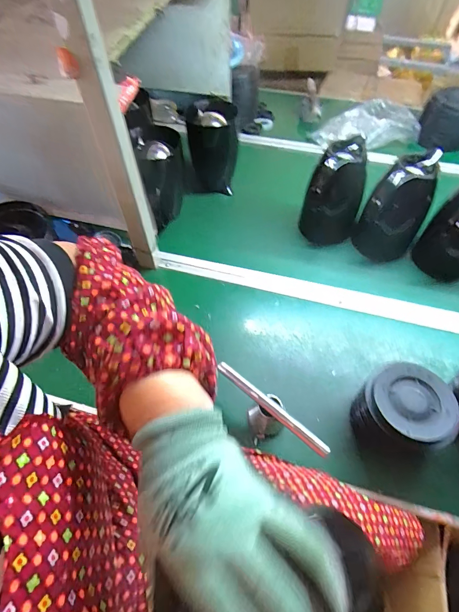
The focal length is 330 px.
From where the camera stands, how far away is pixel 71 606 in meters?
0.21

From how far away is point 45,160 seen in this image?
637 millimetres

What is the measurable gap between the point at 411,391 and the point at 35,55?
2.735 feet

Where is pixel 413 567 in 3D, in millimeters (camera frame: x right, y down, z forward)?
(264, 375, 471)

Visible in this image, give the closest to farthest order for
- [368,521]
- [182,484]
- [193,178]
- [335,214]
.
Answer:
[182,484] → [368,521] → [335,214] → [193,178]

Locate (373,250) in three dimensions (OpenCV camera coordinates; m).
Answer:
(0.349, -0.136, 0.803)

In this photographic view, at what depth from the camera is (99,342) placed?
273 millimetres

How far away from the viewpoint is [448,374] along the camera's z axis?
596 mm

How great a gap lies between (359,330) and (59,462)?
559 millimetres

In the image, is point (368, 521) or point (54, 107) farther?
point (54, 107)

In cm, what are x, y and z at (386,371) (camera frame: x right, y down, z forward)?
(23.5, 9.8, 49.4)

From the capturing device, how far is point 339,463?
0.52 meters

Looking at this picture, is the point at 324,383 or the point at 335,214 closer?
the point at 324,383

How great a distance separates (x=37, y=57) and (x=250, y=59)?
110.8 cm

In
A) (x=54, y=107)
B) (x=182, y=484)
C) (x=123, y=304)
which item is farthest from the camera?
(x=54, y=107)

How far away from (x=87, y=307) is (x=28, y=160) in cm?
53.2

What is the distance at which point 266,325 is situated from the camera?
0.65 metres

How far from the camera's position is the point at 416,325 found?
66.0cm

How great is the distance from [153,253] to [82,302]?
435 millimetres

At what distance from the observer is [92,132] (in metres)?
0.54

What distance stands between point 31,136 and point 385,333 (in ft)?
2.49

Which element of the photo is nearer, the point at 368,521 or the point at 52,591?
the point at 52,591

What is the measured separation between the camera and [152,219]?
2.198 feet
